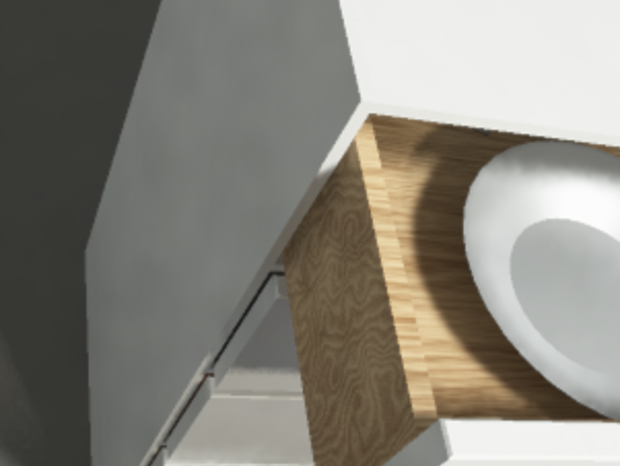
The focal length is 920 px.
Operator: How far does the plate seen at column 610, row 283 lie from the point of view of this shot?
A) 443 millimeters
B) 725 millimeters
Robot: A)
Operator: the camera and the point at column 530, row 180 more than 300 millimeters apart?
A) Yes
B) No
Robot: A)
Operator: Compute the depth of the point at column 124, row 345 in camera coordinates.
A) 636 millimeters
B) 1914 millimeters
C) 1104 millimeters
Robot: A)
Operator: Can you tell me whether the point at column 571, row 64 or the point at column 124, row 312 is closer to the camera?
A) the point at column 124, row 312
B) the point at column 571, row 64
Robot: B)
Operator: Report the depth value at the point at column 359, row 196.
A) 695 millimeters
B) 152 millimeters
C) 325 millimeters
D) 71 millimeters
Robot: C)
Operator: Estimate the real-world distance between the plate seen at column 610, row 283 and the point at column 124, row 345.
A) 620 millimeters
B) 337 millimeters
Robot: B)
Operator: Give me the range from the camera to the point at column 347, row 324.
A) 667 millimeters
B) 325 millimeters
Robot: B)
